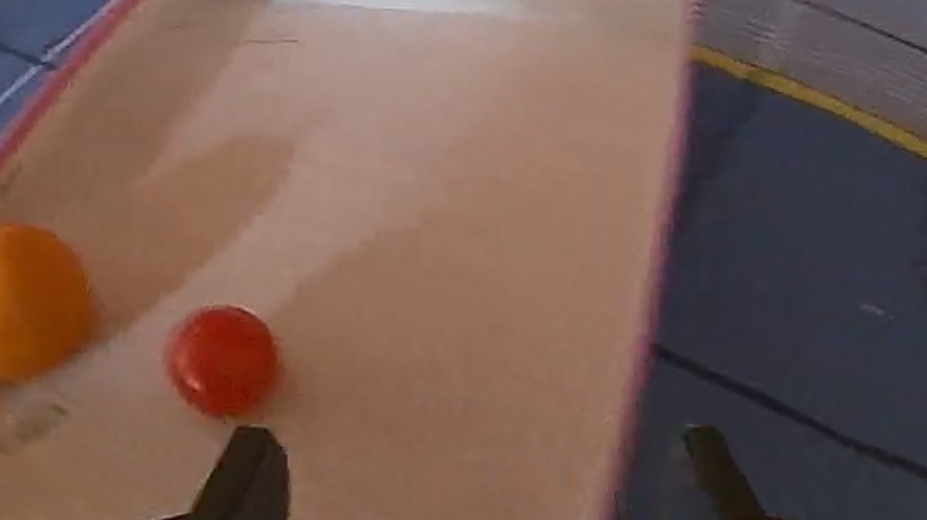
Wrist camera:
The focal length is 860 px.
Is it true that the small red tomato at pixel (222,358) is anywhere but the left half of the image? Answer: no
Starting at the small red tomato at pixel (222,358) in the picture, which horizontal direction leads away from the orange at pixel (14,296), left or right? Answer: right
